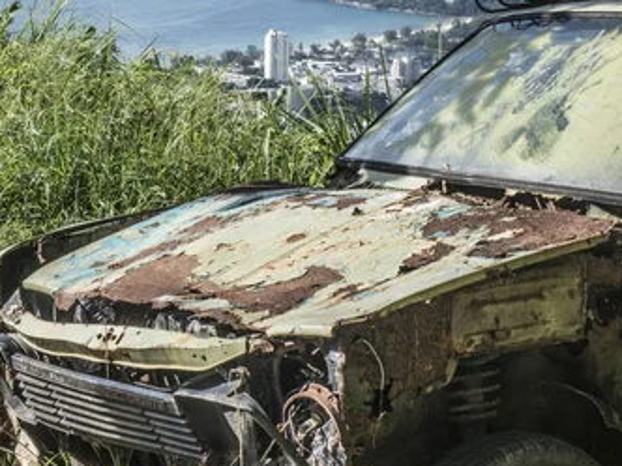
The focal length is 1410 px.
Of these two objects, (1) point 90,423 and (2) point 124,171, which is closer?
(1) point 90,423

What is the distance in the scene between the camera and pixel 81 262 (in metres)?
4.18

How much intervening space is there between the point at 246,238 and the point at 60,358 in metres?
0.61

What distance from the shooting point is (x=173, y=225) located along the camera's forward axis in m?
4.34

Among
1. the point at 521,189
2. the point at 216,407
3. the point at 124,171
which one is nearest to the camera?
the point at 216,407

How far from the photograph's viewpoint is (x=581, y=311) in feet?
11.6

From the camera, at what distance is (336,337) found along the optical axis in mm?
3117

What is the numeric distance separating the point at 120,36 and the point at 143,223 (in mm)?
5547

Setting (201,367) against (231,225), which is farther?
(231,225)

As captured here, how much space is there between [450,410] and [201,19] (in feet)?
58.2

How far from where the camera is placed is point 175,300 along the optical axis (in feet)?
11.8

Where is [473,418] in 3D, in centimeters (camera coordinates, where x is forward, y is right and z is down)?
(359, 41, 47)

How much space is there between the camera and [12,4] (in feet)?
34.3

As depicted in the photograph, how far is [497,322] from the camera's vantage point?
11.1 feet

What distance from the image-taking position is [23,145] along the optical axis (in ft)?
26.7

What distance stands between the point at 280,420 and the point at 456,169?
4.29 feet

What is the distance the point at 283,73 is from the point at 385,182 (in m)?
4.65

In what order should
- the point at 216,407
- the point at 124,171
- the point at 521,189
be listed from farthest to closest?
the point at 124,171 > the point at 521,189 > the point at 216,407

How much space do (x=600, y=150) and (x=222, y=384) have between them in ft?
4.63

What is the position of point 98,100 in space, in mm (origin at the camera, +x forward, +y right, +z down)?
(8770, -1312, -822)

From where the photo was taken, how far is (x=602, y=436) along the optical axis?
12.5 feet

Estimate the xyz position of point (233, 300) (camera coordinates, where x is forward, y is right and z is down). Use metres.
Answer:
(3.53, -0.19, 0.17)

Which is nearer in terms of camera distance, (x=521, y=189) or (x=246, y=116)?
(x=521, y=189)
